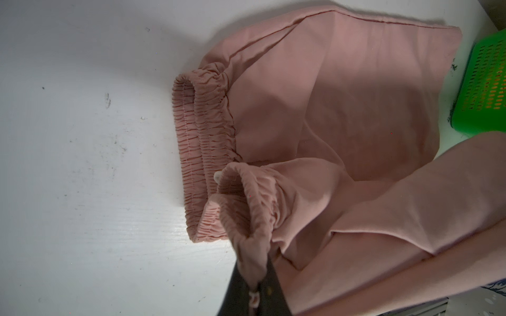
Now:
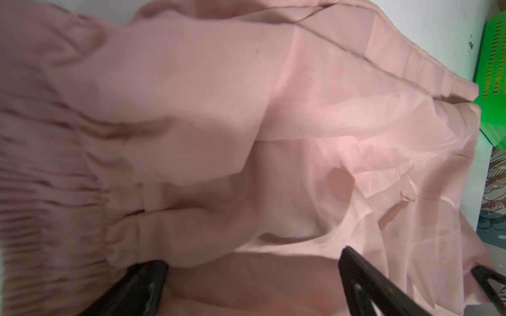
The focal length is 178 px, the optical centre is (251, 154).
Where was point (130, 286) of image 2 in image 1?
on the gripper
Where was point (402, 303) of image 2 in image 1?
on the gripper
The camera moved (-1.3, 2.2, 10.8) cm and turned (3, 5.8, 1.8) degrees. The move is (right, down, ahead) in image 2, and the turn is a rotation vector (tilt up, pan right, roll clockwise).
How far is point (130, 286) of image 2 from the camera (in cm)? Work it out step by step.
In image 1: it moves with the camera, so can't triangulate
Depth ≈ 6.8 cm
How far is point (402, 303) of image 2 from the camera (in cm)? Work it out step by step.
In image 1: it moves with the camera, so can't triangulate
Depth ≈ 6.1 cm
